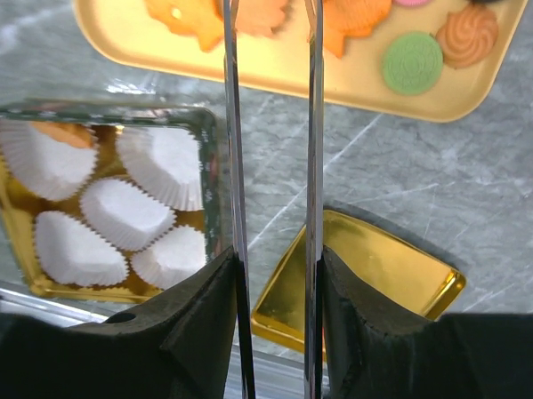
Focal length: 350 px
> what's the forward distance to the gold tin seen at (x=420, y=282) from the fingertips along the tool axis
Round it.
10cm
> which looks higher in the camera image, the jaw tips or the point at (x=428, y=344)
the jaw tips
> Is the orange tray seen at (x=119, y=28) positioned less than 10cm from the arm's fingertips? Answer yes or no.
no
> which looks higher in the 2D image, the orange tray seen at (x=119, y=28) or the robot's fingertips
the orange tray seen at (x=119, y=28)
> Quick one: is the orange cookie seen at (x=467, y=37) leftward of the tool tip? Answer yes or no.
no
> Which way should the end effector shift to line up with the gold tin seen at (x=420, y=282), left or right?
right
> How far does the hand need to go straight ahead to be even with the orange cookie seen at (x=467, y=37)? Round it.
17cm
